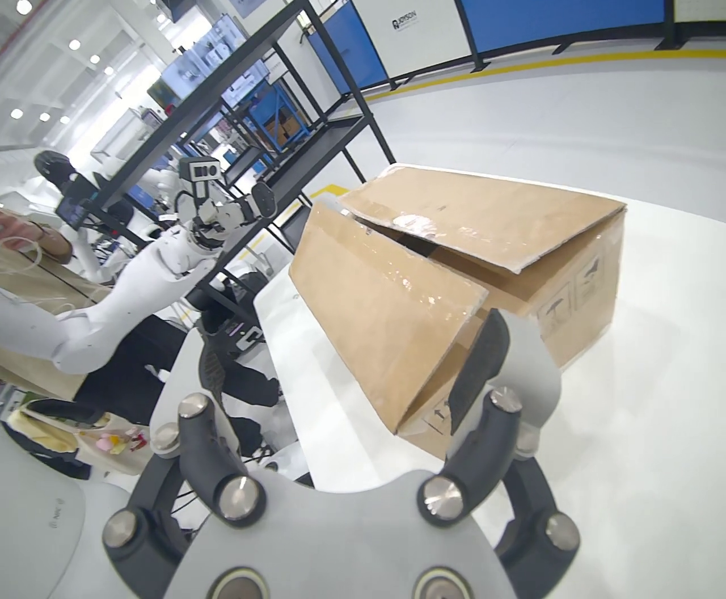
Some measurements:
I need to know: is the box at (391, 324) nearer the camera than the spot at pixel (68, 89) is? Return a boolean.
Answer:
true
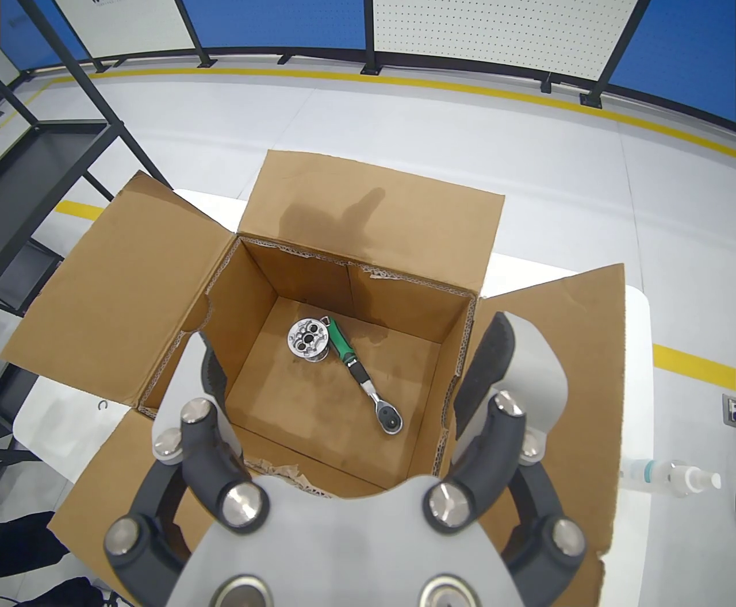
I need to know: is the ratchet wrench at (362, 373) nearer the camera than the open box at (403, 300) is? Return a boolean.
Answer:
false
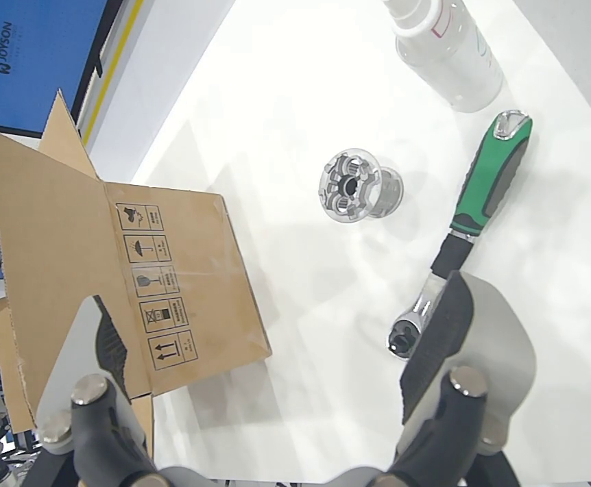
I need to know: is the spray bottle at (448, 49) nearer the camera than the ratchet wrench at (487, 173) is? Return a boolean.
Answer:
true
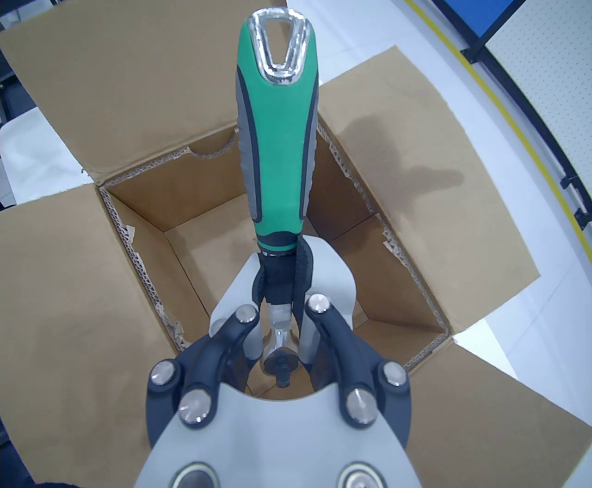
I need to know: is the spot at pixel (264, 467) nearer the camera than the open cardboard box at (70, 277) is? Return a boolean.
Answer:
true
